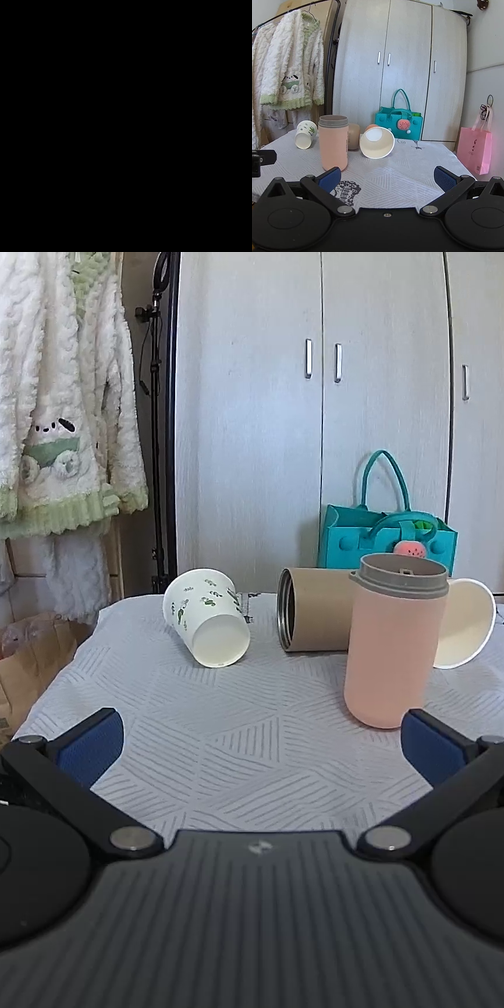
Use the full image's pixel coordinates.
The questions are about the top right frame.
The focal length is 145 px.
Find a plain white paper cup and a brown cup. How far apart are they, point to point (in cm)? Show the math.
Plain white paper cup: pixel (376, 142), depth ~ 36.8 cm
Brown cup: pixel (354, 138), depth ~ 36.6 cm
Difference across the image ~ 5.8 cm
Depth difference = 36.8 - 36.6 = 0.2 cm
Distance = sqrt(difference across the image**2 + depth difference**2) = sqrt(5.8**2 + 0.2**2) = 5.8 cm
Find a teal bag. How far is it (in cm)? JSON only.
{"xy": [398, 124], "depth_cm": 82.9}
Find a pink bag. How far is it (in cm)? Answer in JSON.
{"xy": [474, 151], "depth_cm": 77.9}
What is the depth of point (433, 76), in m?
0.970
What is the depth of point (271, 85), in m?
0.490
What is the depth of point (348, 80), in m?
0.930
